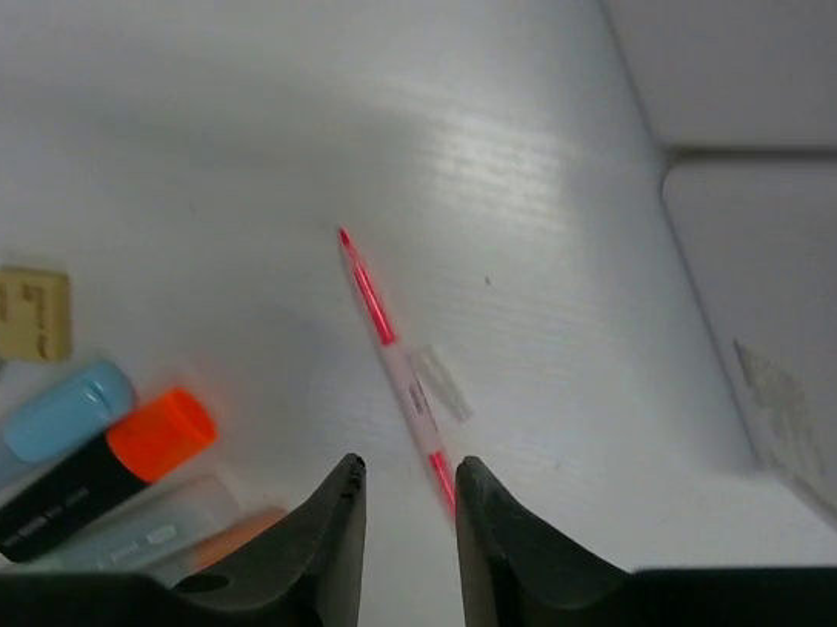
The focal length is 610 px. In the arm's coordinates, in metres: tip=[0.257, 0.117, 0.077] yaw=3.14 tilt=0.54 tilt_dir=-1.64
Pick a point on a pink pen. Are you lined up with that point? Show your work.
Pink pen: pixel (396, 360)
Where the gripper would land: (403, 362)
Error right in the picture ≈ -0.003 m
Error up in the picture ≈ 0.001 m
Picture right, in the arm's axes = (cos(yaw), sin(yaw)) = (cos(3.14), sin(3.14)) = (-1.000, 0.002)
Picture up, in the arm's axes = (-sin(yaw), cos(yaw)) = (-0.002, -1.000)
Move = error right × picture right + error up × picture up = -0.003 × (-1.000, 0.002) + 0.001 × (-0.002, -1.000) = (0.003, -0.001) m
New position = tip + move = (0.257, 0.117) + (0.003, -0.001) = (0.260, 0.116) m
Distance to move = √(0.003² + (-0.001)²) = 0.003 m
Lined up (within 0.02 m)? 0.003 < 0.02, so yes
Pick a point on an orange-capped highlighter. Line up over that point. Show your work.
Orange-capped highlighter: pixel (159, 437)
Where the gripper would land: (403, 362)
Error right in the picture ≈ -0.092 m
Error up in the picture ≈ -0.023 m
Picture right, in the arm's axes = (cos(yaw), sin(yaw)) = (cos(3.14), sin(3.14)) = (-1.000, 0.002)
Picture up, in the arm's axes = (-sin(yaw), cos(yaw)) = (-0.002, -1.000)
Move = error right × picture right + error up × picture up = -0.092 × (-1.000, 0.002) + (-0.023) × (-0.002, -1.000) = (0.092, 0.023) m
New position = tip + move = (0.257, 0.117) + (0.092, 0.023) = (0.349, 0.140) m
Distance to move = √(0.092² + 0.023²) = 0.095 m
Lined up before moving (within 0.02 m)? 0.095 ≥ 0.02, so no
